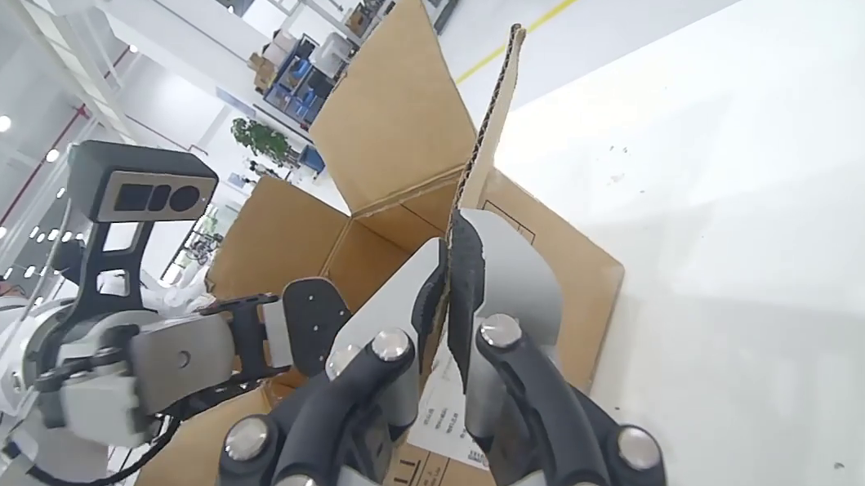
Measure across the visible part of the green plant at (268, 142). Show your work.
True size ≈ 114.4 cm
Opposite edges: (231, 128), (289, 151)
Size in the image = √((289 − 231)² + (151 − 128)²) = 62 px
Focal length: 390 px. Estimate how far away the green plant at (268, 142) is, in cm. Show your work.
Depth = focal length × true size ÷ size in the image = 390 × 114.4 ÷ 62 = 719.6 cm
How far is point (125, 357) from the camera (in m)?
0.172
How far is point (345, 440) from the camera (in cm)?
6.6
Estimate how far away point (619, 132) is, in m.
0.411
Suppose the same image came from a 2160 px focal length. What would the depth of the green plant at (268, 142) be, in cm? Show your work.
Depth = focal length × true size ÷ size in the image = 2160 × 114.4 ÷ 62 = 3985.5 cm
